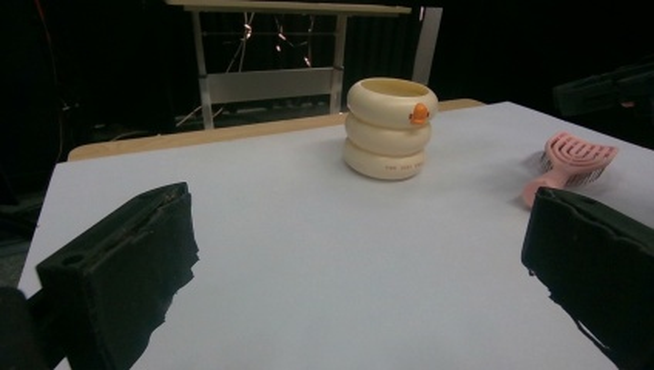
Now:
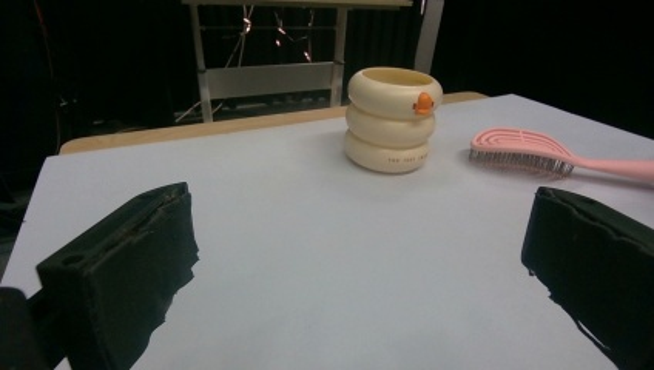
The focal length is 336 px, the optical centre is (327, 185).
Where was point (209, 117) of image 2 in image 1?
[209, 122]
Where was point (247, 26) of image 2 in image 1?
[248, 32]
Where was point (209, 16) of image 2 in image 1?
[209, 22]
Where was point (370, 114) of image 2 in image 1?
[368, 124]
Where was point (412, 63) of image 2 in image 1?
[411, 69]
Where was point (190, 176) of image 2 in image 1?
[192, 181]
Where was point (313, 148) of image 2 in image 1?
[313, 155]
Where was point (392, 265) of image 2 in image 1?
[388, 269]
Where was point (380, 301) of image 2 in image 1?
[376, 303]
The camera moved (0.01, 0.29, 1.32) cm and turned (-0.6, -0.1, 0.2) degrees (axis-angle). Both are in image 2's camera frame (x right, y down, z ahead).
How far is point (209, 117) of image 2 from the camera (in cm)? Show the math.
Match in image 1: (209, 122)
Lens distortion: small
Corrected for the turn = (209, 122) rotated by (0.6, 0.1, -0.2) degrees = (209, 119)
Shift in y = 119 − 117 = 2 px, too small to triangulate
Depth ≈ 171.5 cm
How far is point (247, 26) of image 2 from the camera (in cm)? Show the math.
Match in image 1: (248, 32)
Lens distortion: small
Corrected for the turn = (248, 32) rotated by (0.6, 0.1, -0.2) degrees = (248, 28)
Shift in y = 28 − 26 = 2 px, too small to triangulate
Depth ≈ 177.4 cm
